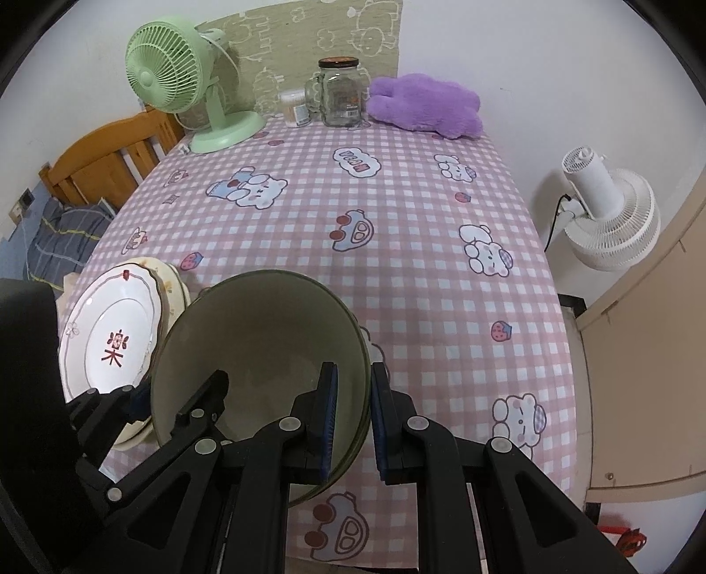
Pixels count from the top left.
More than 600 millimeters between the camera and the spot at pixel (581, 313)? Yes.
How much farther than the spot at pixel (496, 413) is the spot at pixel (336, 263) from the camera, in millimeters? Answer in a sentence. The gap is 79 millimeters.
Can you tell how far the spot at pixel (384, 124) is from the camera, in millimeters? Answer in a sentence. It's roughly 447 millimeters from the lens.
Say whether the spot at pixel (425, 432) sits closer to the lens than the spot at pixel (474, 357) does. Yes.
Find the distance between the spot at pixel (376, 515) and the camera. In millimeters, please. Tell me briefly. 160 millimeters.
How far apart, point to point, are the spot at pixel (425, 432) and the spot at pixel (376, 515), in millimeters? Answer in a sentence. The distance is about 152 millimeters.
